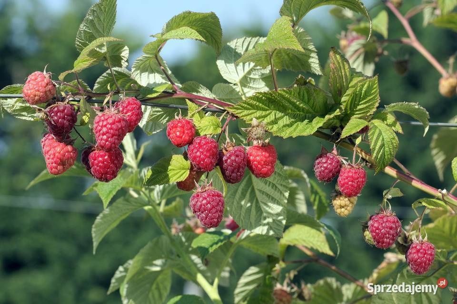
width of the raspberry located at 207,206 in scene ... 0.8 inches.
the cluster of raspberries located at 212,159 width estimate ... 2.6 inches.
the green leaf located at 288,110 measured length ... 2.6 inches.
